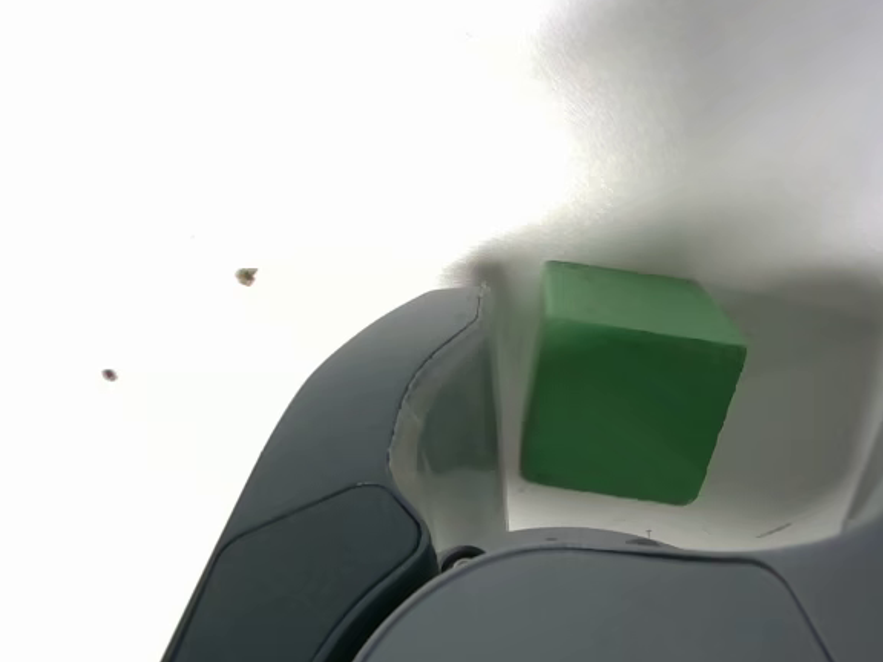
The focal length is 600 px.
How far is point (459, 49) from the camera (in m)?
0.14
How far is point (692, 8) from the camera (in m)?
0.13
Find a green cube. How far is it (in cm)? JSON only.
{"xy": [630, 383], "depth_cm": 12.2}
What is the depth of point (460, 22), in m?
0.13
